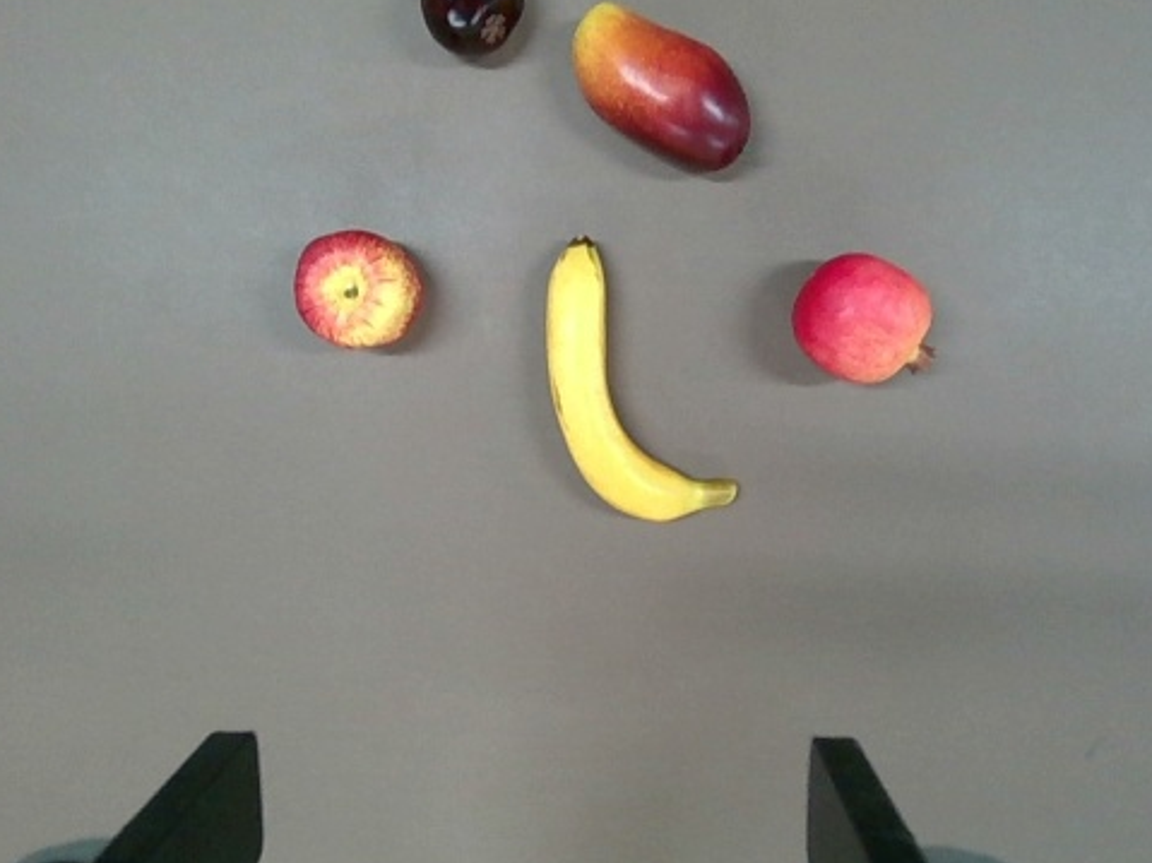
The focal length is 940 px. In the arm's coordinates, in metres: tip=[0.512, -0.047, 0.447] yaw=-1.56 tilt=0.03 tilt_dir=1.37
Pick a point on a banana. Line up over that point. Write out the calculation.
Banana: pixel (640, 484)
Where the gripper would land: (597, 478)
Gap right in the image ≈ 0.026 m
Gap up in the image ≈ -0.004 m
Image right, in the arm's axes = (cos(yaw), sin(yaw)) = (cos(-1.56), sin(-1.56)) = (0.011, -1.000)
Image up, in the arm's axes = (-sin(yaw), cos(yaw)) = (1.000, 0.011)
Move = gap right * image right + gap up * image up = 0.026 * (0.011, -1.000) + (-0.004) * (1.000, 0.011) = (-0.004, -0.026) m
New position = tip + move = (0.512, -0.047) + (-0.004, -0.026) = (0.508, -0.073) m
Length of the move = sqrt((-0.004)^2 + (-0.026)^2) = 0.026 m
Lined up before moving (within 0.02 m)? 0.026 >= 0.02, so no
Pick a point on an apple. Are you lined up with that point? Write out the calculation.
Apple: pixel (357, 277)
Where the gripper would land: (597, 478)
Gap right in the image ≈ -0.137 m
Gap up in the image ≈ 0.123 m
Image right, in the arm's axes = (cos(yaw), sin(yaw)) = (cos(-1.56), sin(-1.56)) = (0.011, -1.000)
Image up, in the arm's axes = (-sin(yaw), cos(yaw)) = (1.000, 0.011)
Move = gap right * image right + gap up * image up = -0.137 * (0.011, -1.000) + 0.123 * (1.000, 0.011) = (0.121, 0.138) m
New position = tip + move = (0.512, -0.047) + (0.121, 0.138) = (0.633, 0.091) m
Length of the move = sqrt(0.121^2 + 0.138^2) = 0.184 m
Lined up (within 0.02 m)? 0.184 >= 0.02, so no
